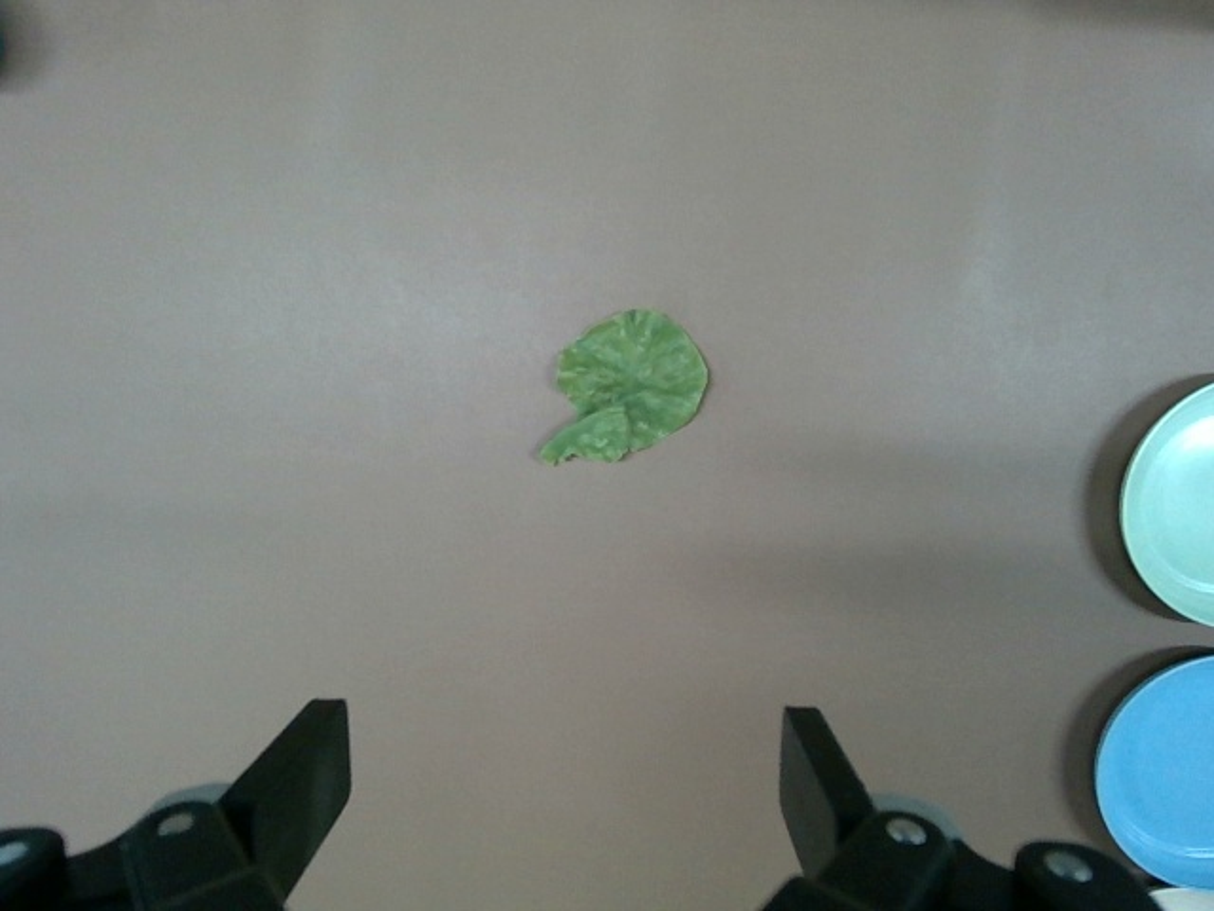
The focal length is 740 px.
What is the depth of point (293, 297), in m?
0.592
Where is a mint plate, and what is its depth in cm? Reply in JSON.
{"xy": [1177, 501], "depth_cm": 56.1}
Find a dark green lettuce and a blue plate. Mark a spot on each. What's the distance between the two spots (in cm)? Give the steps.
Dark green lettuce: pixel (636, 386), depth ~ 58.1 cm
Blue plate: pixel (1158, 769), depth ~ 59.2 cm
Gap in the image plane ~ 52.5 cm
Depth gap = 59.2 - 58.1 = 1.1 cm
Distance = sqrt(gap in the image plane**2 + depth gap**2) = sqrt(52.5**2 + 1.1**2) = 52.5 cm
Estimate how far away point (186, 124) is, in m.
0.581
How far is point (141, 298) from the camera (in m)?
0.598
